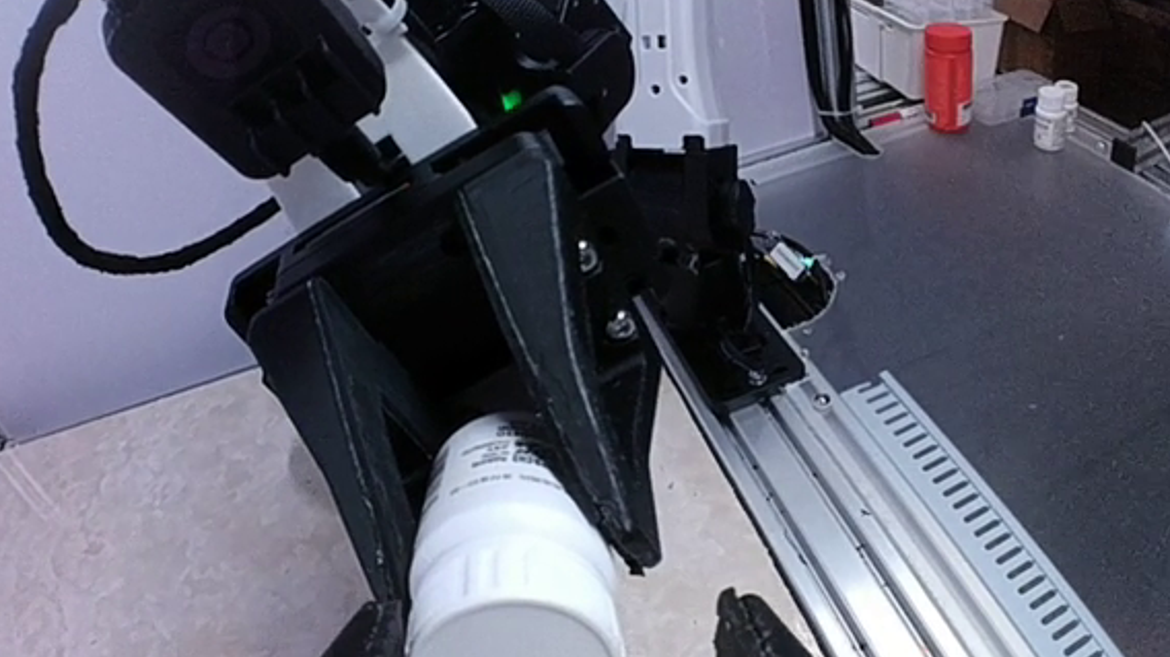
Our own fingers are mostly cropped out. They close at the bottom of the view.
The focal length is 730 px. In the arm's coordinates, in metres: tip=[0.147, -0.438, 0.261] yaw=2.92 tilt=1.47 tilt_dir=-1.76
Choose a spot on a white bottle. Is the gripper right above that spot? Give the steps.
White bottle: pixel (515, 639)
Where the gripper would land: (561, 631)
Gap right in the image ~ -0.003 m
Gap up in the image ~ -0.006 m
Image right, in the arm's axes = (cos(yaw), sin(yaw)) = (cos(2.92), sin(2.92)) = (-0.976, 0.220)
Image up, in the arm's axes = (-sin(yaw), cos(yaw)) = (-0.220, -0.976)
Move = gap right * image right + gap up * image up = -0.003 * (-0.976, 0.220) + (-0.006) * (-0.220, -0.976) = (0.004, 0.005) m
Goal = tip + move = (0.147, -0.438) + (0.004, 0.005) = (0.151, -0.433) m
Length of the move = sqrt(0.004**2 + 0.005**2) = 0.006 m
Lined up (within 0.02 m)? 0.006 < 0.02, so yes
